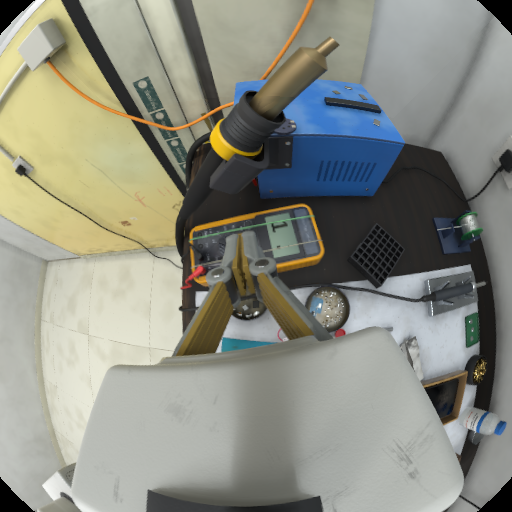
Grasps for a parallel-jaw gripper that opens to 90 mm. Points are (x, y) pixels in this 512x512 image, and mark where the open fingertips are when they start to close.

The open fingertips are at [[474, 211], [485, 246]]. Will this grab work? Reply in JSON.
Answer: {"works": false, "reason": "misses"}

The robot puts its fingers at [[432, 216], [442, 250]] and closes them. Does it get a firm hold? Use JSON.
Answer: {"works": false, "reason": "slips"}

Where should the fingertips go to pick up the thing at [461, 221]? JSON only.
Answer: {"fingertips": [[458, 209], [471, 247]]}

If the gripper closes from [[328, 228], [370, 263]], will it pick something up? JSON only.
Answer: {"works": false, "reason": "finger_hits_object"}

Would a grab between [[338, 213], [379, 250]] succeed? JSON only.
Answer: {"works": false, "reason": "finger_hits_object"}

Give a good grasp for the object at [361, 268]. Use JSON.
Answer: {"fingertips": [[356, 237], [394, 273]]}

